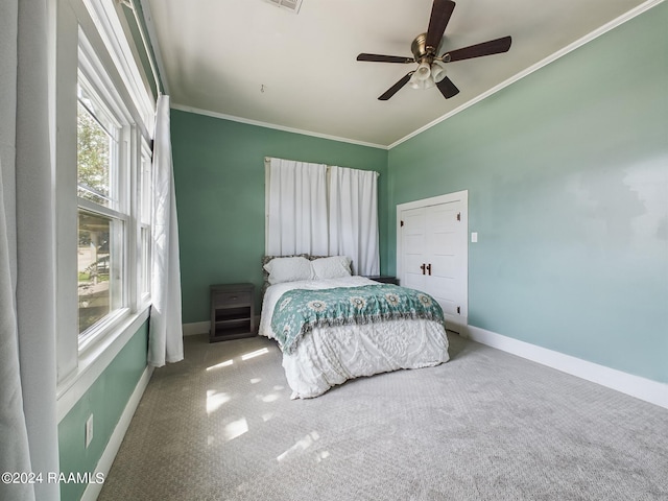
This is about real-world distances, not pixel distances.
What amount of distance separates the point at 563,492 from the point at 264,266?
10.7 feet

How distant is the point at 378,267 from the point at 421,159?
5.93 feet

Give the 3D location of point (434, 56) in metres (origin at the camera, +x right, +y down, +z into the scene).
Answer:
(0.81, -1.56, 2.16)

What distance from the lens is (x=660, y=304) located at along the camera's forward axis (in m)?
1.91

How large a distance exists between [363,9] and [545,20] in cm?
143

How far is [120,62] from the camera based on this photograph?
153cm

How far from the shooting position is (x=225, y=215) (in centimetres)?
362

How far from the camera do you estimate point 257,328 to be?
3553 millimetres

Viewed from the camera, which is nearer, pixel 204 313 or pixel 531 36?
pixel 531 36

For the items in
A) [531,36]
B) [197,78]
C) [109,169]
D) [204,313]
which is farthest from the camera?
[204,313]

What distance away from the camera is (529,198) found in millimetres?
2674

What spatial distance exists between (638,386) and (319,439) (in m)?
2.37

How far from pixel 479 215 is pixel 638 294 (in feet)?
4.84

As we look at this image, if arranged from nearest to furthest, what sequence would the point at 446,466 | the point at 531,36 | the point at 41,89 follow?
the point at 41,89
the point at 446,466
the point at 531,36

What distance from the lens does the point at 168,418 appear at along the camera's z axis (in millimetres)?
1726

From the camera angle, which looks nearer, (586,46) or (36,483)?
(36,483)

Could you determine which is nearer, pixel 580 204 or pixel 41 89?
pixel 41 89

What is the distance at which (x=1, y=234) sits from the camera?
1.50ft

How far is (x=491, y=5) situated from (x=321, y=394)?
10.2 ft

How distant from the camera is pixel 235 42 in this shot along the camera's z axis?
2340 mm

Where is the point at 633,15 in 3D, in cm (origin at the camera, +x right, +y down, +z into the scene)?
(223, -175, 199)

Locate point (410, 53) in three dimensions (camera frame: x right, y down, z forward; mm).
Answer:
(704, -1804, 2457)

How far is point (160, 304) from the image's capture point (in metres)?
2.11
